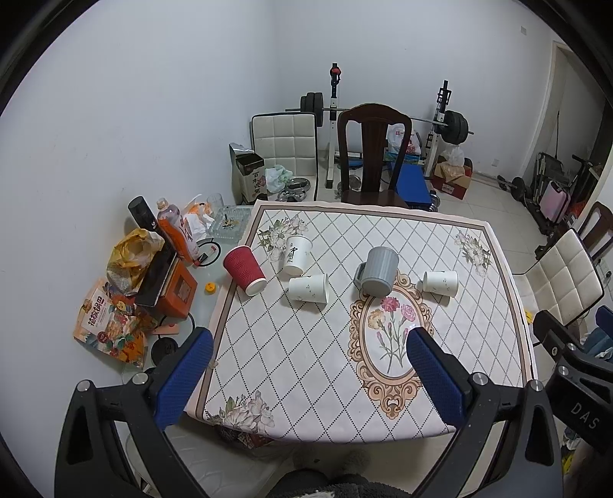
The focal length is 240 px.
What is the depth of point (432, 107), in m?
1.77
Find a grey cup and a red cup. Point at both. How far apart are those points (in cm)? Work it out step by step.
Grey cup: pixel (375, 275), depth ≈ 53.9 cm
Red cup: pixel (241, 265), depth ≈ 57.6 cm
Offset across the image ≈ 32.7 cm
Depth offset = 57.6 - 53.9 = 3.7 cm
Total distance = √(offset across the image² + depth offset²) = √(32.7² + 3.7²) = 32.9 cm
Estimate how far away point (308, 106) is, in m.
1.66
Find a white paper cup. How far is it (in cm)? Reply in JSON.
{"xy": [437, 282], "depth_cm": 54.2}
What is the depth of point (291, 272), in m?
0.62
